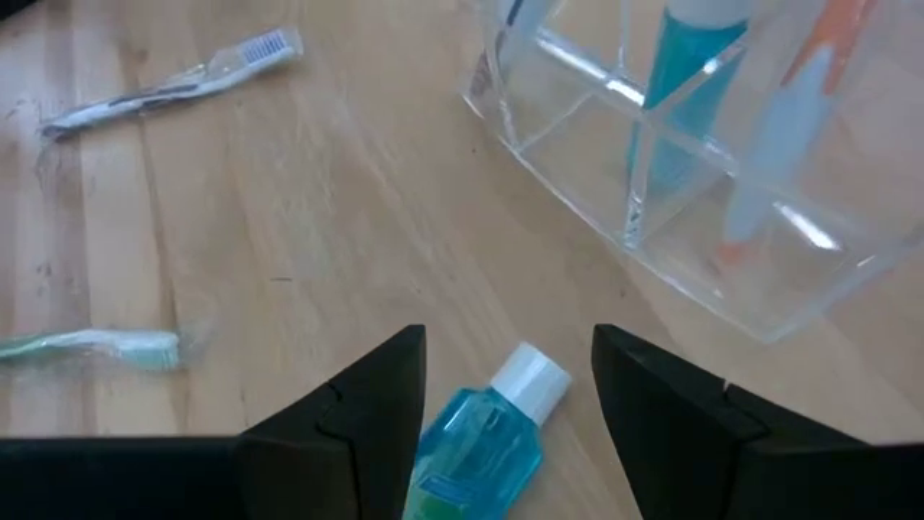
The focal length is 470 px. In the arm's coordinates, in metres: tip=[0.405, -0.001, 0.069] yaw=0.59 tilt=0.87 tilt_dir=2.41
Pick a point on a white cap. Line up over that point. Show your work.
White cap: at (530, 382)
Where the gripper would land: (540, 386)
Gap right in the picture: about -0.004 m
Gap up in the picture: about 0.001 m
Picture right, in the arm's axes = (cos(yaw), sin(yaw)) = (cos(0.59), sin(0.59)) = (0.831, 0.556)
Picture up, in the arm's axes = (-sin(yaw), cos(yaw)) = (-0.556, 0.831)
Move = gap right * picture right + gap up * picture up = -0.004 * (0.831, 0.556) + 0.001 * (-0.556, 0.831) = (-0.004, -0.001) m
Target = tip + move = (0.405, -0.001) + (-0.004, -0.001) = (0.401, -0.002) m
Distance to move = sqrt((-0.004)^2 + (-0.001)^2) = 0.004 m
Lined up before moving (within 0.02 m)? 0.004 < 0.02, so yes
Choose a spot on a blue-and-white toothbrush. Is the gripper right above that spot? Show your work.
Blue-and-white toothbrush: at (270, 49)
Where the gripper would land: (540, 386)
Gap right in the picture: about -0.141 m
Gap up in the picture: about 0.201 m
Picture right, in the arm's axes = (cos(yaw), sin(yaw)) = (cos(0.59), sin(0.59)) = (0.831, 0.556)
Picture up, in the arm's axes = (-sin(yaw), cos(yaw)) = (-0.556, 0.831)
Move = gap right * picture right + gap up * picture up = -0.141 * (0.831, 0.556) + 0.201 * (-0.556, 0.831) = (-0.229, 0.089) m
Target = tip + move = (0.405, -0.001) + (-0.229, 0.089) = (0.176, 0.088) m
Distance to move = sqrt((-0.229)^2 + 0.089^2) = 0.246 m
Lined up (within 0.02 m)? 0.246 >= 0.02, so no
